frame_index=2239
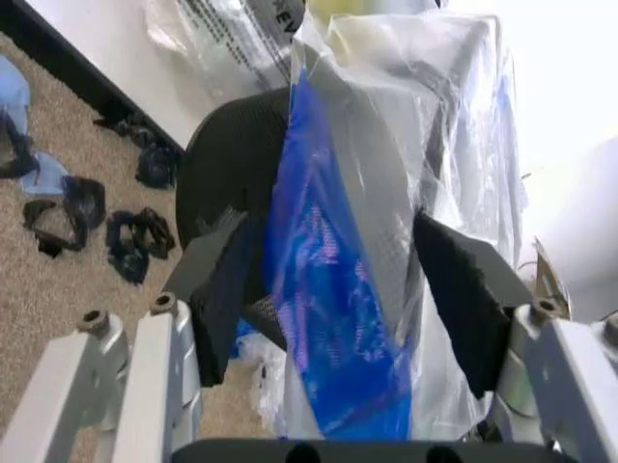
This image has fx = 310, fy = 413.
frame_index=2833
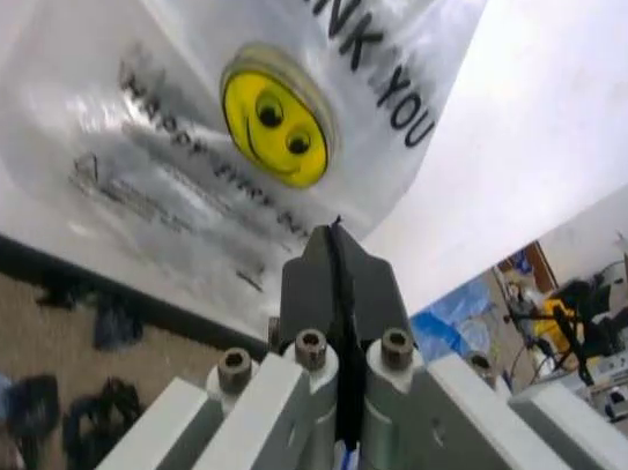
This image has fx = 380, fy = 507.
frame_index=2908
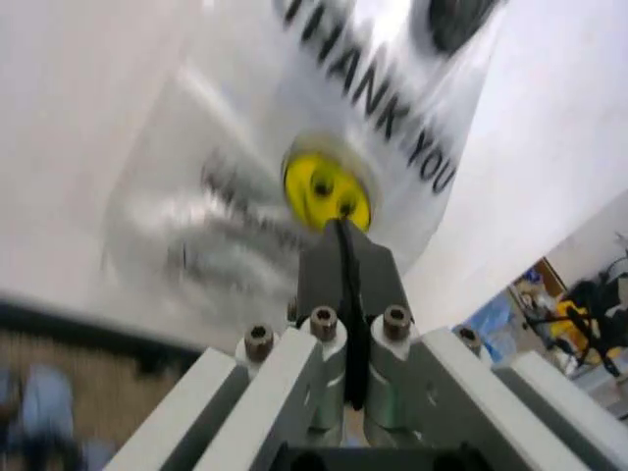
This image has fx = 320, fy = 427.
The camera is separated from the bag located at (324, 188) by 0.309 metres.
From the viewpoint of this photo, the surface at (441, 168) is 0.347 metres away.
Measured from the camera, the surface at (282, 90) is 0.268 metres away.
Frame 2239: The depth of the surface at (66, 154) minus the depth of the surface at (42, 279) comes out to 0.056 metres.
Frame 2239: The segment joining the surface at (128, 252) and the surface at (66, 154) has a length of 0.124 metres.
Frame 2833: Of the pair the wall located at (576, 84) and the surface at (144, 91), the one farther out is the wall located at (576, 84).
